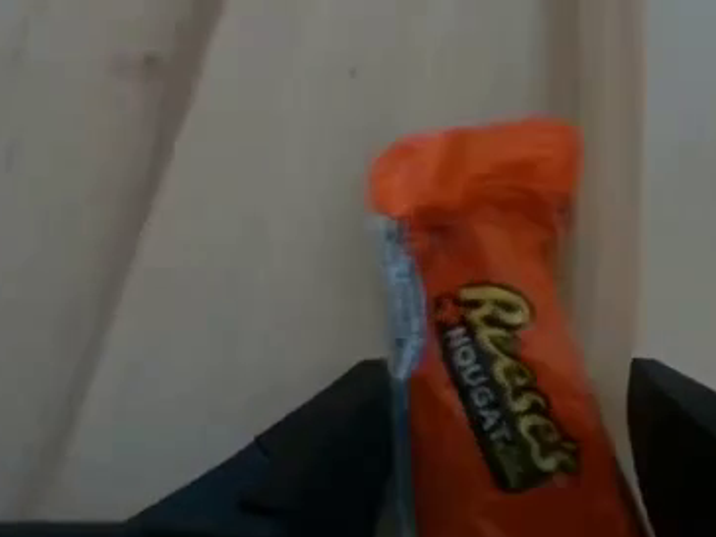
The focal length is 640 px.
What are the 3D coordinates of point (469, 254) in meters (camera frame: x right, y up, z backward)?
(0.018, 0.002, -0.101)

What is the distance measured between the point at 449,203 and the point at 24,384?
74mm

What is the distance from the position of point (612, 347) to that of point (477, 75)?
6.3 cm

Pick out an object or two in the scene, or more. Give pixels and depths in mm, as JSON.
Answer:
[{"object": "orange candy", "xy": [496, 364], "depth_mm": 94}]

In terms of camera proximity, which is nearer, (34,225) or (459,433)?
(459,433)

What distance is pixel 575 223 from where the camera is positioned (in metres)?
0.123

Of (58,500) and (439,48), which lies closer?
(58,500)

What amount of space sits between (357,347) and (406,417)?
2.0cm

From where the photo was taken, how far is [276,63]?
0.438 ft

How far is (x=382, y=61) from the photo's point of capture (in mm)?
135

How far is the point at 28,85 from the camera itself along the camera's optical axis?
0.128 metres

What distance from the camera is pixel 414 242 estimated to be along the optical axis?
0.103 meters

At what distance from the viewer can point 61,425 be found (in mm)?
106

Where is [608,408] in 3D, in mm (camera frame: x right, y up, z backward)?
(45, -25, -110)

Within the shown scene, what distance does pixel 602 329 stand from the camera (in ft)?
0.380

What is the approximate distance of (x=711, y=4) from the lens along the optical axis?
0.147 metres

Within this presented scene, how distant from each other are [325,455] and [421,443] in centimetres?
2.5

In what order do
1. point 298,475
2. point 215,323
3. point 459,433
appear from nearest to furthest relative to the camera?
point 298,475
point 459,433
point 215,323
